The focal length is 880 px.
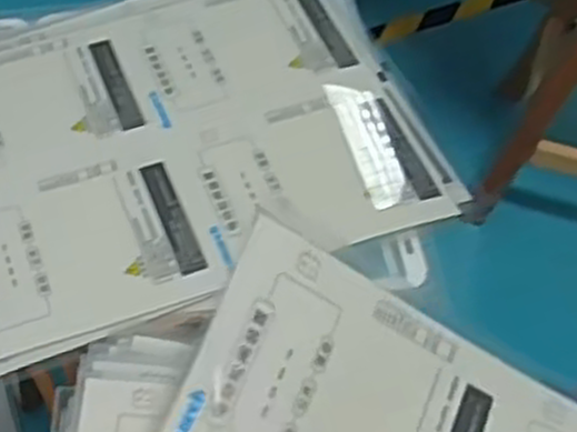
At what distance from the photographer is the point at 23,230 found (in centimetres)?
62.6

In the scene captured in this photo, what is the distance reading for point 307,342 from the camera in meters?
0.440

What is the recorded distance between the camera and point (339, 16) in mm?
770

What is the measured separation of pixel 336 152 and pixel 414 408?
0.266m

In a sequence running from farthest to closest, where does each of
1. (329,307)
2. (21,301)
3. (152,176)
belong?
(152,176)
(21,301)
(329,307)

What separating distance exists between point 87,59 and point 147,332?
0.278 metres

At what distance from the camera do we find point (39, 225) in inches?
24.75

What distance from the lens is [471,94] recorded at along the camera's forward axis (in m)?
1.641

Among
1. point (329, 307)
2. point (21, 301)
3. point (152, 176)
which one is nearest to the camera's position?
point (329, 307)

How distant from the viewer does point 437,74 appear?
65.26 inches

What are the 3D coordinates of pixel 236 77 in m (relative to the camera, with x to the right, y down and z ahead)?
(-0.043, -0.114, 0.722)

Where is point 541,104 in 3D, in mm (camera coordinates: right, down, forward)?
(336, -150, 1259)

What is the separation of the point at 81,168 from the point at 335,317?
29.0cm

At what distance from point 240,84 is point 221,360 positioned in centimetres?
35.1

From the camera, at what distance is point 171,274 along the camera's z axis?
61.6 cm

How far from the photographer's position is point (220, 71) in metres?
0.722

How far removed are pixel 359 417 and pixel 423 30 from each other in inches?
50.71

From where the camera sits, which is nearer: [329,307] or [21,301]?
[329,307]

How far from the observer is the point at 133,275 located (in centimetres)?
61.2

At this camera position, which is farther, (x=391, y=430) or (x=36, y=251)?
(x=36, y=251)

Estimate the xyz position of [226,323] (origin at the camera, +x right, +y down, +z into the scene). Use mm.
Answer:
(-30, 51, 413)

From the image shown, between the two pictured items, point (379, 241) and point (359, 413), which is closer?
point (359, 413)

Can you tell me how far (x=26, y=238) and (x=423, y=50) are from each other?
1.162 m
